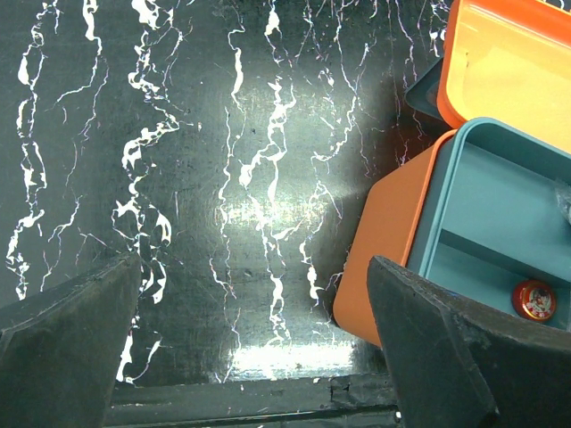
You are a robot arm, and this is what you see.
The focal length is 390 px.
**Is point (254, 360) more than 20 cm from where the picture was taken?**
yes

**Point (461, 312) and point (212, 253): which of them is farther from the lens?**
point (212, 253)

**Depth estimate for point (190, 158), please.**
35 cm

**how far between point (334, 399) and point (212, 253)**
17 cm

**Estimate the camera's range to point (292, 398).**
34 cm

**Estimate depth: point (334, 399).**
35 cm

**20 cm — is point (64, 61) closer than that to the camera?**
no

